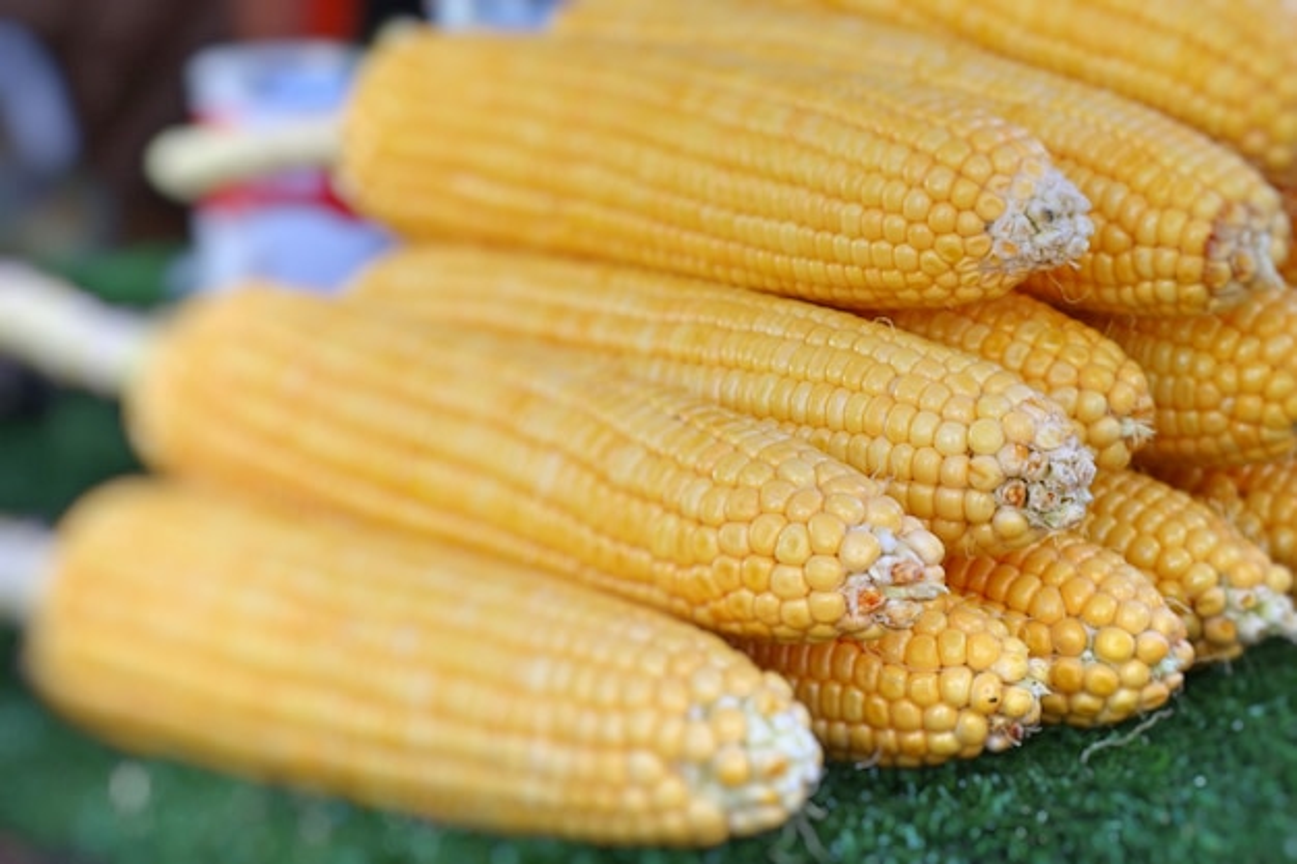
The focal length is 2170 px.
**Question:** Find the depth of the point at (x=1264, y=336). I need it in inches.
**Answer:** 16.7 in

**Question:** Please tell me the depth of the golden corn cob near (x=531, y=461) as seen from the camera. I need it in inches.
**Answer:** 17.3 in

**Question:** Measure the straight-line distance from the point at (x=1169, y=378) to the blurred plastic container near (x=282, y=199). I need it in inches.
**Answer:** 14.3 in

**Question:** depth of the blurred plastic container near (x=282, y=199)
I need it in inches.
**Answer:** 28.0 in

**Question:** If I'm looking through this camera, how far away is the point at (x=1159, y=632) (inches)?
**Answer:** 15.8 in

